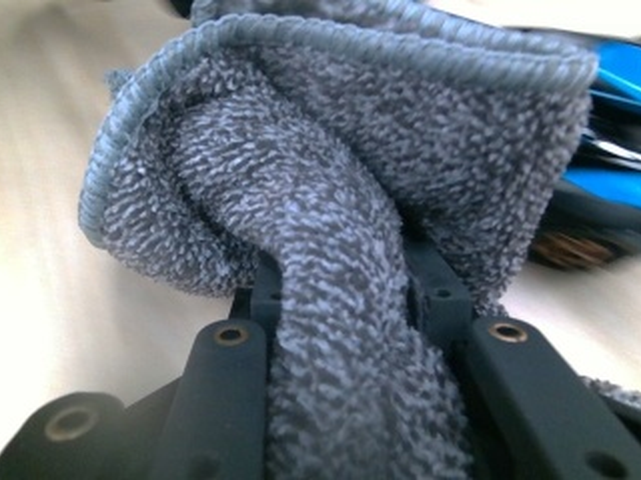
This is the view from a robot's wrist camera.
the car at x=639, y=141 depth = 0.115 metres
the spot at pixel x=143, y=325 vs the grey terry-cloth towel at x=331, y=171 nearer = the grey terry-cloth towel at x=331, y=171
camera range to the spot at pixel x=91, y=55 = 0.165 metres
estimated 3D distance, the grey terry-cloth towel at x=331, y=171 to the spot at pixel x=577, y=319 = 0.088 metres
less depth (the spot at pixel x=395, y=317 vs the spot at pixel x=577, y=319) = the spot at pixel x=395, y=317
